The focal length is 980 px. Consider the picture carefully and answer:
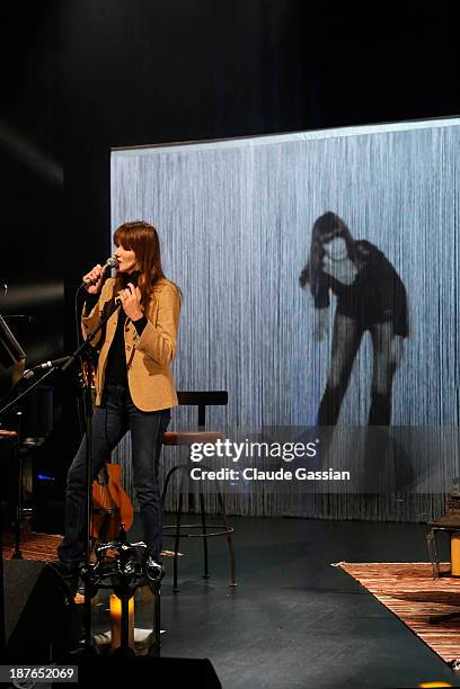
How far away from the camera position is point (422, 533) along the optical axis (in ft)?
19.8

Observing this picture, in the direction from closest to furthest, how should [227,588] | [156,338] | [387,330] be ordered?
[156,338] < [227,588] < [387,330]

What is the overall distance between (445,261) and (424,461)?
1.31 meters

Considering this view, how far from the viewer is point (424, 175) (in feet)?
21.0

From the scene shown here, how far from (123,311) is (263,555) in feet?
6.61

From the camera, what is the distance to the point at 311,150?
6.69m

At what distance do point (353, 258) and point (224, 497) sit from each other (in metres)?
1.88

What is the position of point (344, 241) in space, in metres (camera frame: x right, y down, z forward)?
(0.77, -0.70, 6.61)

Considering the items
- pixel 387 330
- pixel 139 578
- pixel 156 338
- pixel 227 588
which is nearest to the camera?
pixel 139 578

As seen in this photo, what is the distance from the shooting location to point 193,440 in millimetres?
4742

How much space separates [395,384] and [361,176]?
1407 millimetres

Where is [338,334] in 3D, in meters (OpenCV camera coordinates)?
(0.73, -0.06, 6.58)

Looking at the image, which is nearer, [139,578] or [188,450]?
[139,578]

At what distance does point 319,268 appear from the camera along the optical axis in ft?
21.9

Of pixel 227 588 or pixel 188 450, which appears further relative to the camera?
pixel 188 450

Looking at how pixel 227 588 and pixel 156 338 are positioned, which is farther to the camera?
pixel 227 588

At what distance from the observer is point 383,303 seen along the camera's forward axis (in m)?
6.51

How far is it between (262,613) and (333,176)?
11.7ft

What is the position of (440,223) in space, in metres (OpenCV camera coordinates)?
(1.36, -0.78, 6.34)

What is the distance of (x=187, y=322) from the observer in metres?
6.94

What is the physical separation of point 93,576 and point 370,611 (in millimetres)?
1567

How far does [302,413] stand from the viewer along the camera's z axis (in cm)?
667

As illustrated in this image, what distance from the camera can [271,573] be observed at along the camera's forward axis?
476 centimetres
